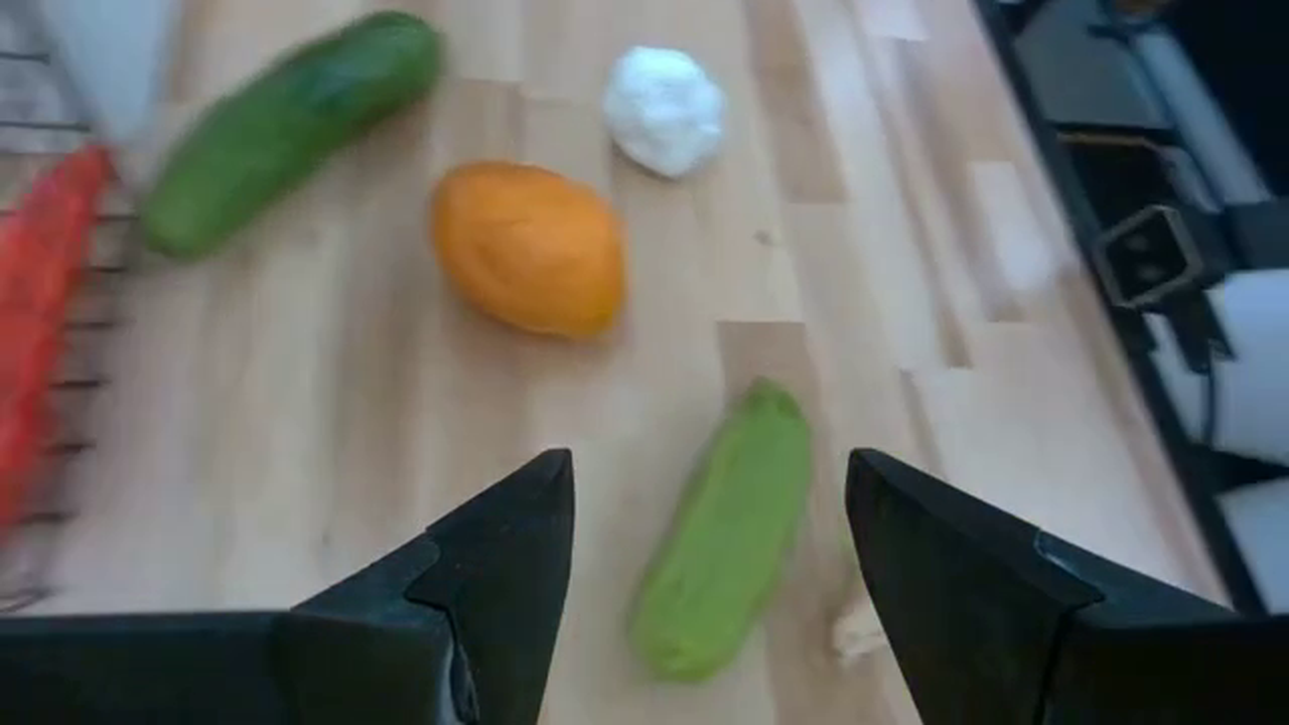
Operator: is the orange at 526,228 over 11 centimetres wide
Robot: No
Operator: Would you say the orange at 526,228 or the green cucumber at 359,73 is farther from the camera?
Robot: The green cucumber
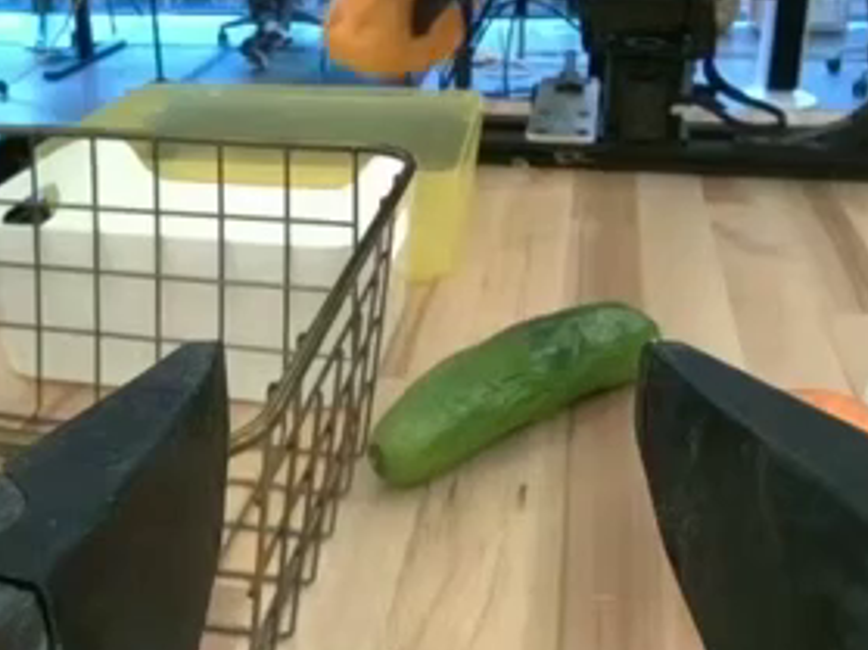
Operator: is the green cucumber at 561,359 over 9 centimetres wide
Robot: No
